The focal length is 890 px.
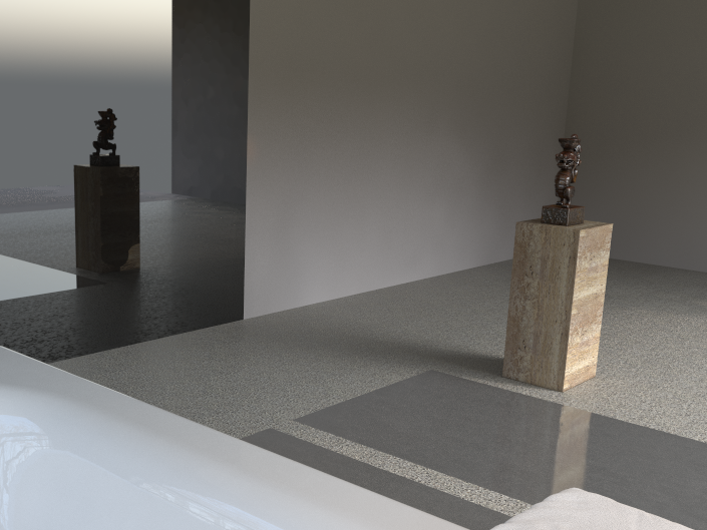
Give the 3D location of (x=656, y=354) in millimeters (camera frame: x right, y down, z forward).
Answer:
(1500, 446, 4522)

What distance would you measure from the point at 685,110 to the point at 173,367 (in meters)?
4.68

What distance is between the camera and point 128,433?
181cm

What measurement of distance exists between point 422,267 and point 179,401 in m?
2.93

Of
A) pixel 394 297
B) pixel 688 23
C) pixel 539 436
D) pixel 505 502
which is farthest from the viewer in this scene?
pixel 688 23

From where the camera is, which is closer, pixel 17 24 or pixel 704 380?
pixel 17 24

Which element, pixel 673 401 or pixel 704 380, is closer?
pixel 673 401

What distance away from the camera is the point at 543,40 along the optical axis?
6.93m

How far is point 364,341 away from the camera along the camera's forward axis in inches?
177

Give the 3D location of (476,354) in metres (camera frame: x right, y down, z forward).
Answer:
(0.60, 0.43, 4.36)

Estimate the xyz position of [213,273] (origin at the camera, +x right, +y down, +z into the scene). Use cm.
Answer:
(-73, 4, 456)

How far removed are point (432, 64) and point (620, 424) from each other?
3.07 metres

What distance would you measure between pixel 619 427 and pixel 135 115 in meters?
2.46

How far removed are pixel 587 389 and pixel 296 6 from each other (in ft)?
8.10

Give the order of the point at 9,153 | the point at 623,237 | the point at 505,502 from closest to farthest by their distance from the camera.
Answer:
the point at 505,502 → the point at 9,153 → the point at 623,237

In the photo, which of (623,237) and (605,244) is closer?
(605,244)

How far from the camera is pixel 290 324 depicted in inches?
187

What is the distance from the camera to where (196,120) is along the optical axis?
4.33 meters

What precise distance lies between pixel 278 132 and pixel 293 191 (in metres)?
0.35

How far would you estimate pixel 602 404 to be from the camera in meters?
3.71

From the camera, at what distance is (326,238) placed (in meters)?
5.25

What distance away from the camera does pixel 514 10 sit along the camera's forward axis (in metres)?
6.54

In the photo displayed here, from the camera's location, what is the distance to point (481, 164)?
651cm
